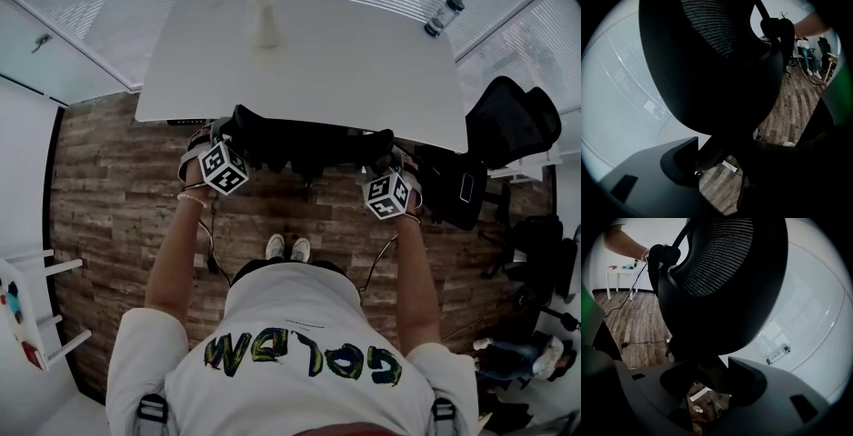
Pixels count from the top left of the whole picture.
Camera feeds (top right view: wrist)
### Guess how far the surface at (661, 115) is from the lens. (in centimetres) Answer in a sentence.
From the viewpoint of this photo, the surface at (661, 115) is 53.1 cm away.

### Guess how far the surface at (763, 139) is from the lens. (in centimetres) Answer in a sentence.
From the viewpoint of this photo, the surface at (763, 139) is 77.3 cm away.

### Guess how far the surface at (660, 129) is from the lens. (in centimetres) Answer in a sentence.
From the viewpoint of this photo, the surface at (660, 129) is 52.6 cm away.

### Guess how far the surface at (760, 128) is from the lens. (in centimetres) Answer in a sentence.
From the viewpoint of this photo, the surface at (760, 128) is 89.2 cm away.

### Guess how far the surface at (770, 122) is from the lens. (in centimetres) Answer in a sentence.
From the viewpoint of this photo, the surface at (770, 122) is 84.9 cm away.

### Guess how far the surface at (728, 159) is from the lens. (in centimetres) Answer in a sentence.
From the viewpoint of this photo, the surface at (728, 159) is 81.0 cm away.

